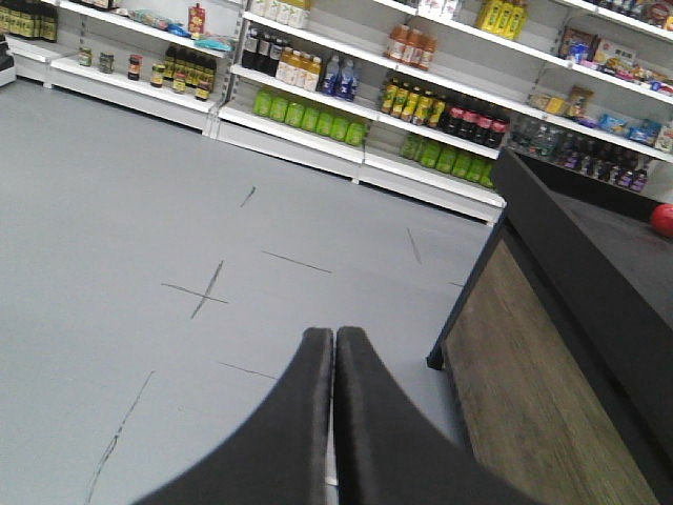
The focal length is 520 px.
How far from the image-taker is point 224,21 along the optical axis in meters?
3.280

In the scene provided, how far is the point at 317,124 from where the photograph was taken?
330.8cm

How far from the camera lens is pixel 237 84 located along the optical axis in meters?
3.425

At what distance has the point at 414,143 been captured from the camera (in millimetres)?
3455

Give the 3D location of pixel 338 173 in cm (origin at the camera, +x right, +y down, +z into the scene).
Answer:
(2.0, -39.0, 323.0)

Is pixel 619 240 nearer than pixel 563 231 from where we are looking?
No

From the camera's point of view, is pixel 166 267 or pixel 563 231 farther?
pixel 166 267

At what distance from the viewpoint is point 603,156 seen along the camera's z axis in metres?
3.327

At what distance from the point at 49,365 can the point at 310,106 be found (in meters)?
2.354

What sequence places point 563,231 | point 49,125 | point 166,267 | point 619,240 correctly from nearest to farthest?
point 563,231
point 619,240
point 166,267
point 49,125

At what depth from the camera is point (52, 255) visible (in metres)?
1.676

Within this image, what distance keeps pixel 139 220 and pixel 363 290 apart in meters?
0.921

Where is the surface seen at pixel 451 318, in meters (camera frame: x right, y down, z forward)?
(0.386, 0.274, 1.723)

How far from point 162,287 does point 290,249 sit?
64.1 centimetres

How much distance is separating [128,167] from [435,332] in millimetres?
1565

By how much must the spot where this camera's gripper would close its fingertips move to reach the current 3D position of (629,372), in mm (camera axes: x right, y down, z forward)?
(446, 178, 674)

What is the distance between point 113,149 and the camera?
254.7 centimetres

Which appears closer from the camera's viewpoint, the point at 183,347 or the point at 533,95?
the point at 183,347

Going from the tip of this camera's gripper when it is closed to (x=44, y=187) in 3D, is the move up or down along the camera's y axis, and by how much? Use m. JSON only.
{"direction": "up", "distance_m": 0.215}

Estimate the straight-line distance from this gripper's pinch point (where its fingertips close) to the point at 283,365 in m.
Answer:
1.492

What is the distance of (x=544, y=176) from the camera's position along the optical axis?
5.074 ft

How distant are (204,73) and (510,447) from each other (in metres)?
2.813

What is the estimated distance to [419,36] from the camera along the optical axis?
3120 millimetres

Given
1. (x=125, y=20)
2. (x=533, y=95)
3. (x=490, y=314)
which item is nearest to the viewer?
(x=490, y=314)

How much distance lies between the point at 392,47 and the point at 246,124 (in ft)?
3.240

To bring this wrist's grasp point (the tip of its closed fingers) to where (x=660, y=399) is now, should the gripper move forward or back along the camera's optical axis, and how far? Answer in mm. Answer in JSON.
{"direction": "forward", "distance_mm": 601}

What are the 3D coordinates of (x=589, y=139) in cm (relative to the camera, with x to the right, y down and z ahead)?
(161.9, -61.3, 333.5)
